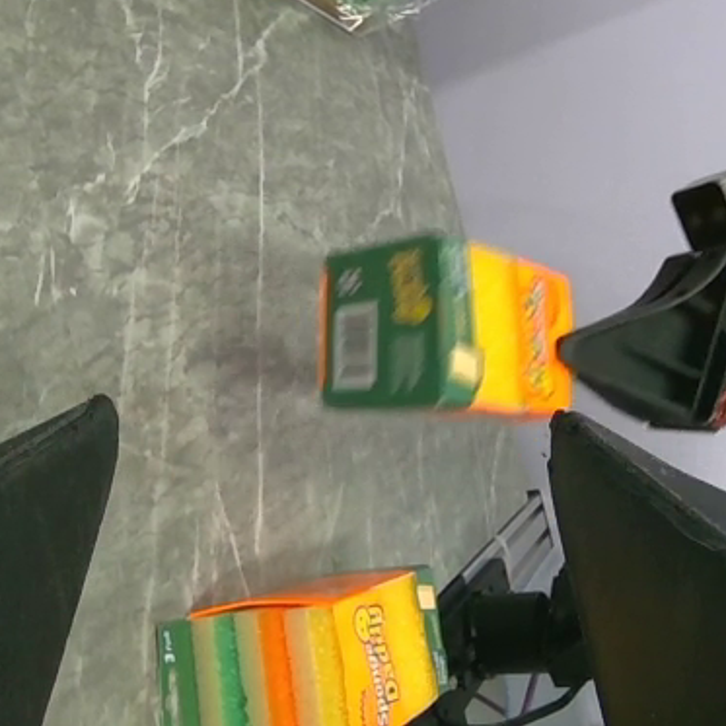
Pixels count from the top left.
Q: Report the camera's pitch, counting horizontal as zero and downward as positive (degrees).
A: 27
